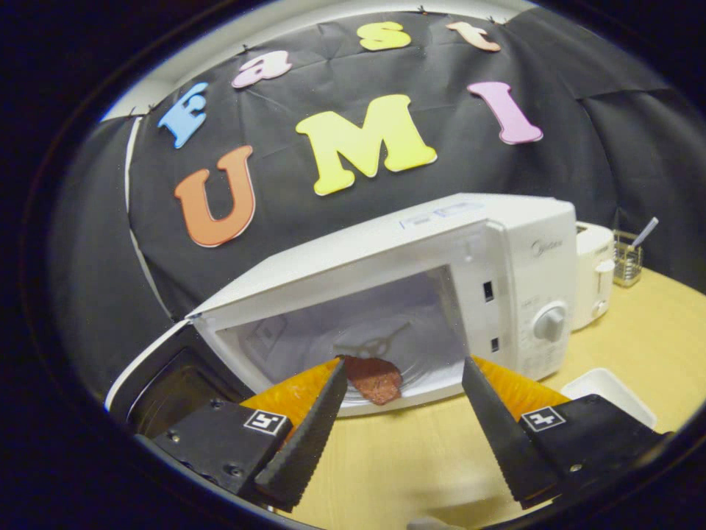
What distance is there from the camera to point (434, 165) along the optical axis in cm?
58.1

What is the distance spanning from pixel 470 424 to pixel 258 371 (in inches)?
10.79

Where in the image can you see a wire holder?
(627, 265)

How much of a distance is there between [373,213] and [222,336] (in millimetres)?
522

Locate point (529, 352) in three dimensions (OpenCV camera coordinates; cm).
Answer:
(16.9, 9.9, 16.7)

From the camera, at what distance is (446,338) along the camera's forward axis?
0.325m

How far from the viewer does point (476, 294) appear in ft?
0.591

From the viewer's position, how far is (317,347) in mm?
413

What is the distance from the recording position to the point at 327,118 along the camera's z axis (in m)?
0.590

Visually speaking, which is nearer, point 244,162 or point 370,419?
point 370,419

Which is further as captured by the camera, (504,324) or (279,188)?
(279,188)

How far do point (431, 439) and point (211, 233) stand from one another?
0.814 m

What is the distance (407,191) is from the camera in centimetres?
61.0

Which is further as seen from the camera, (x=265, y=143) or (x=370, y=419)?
(x=265, y=143)

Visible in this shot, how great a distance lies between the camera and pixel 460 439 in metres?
0.177

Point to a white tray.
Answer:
[605, 390]

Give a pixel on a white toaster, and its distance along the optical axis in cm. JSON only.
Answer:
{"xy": [594, 275], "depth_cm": 19.4}

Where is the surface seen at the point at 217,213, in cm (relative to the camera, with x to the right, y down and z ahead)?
(-45.1, -18.9, 66.0)

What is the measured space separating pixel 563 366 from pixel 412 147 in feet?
2.237

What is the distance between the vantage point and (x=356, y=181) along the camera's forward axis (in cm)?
62.3
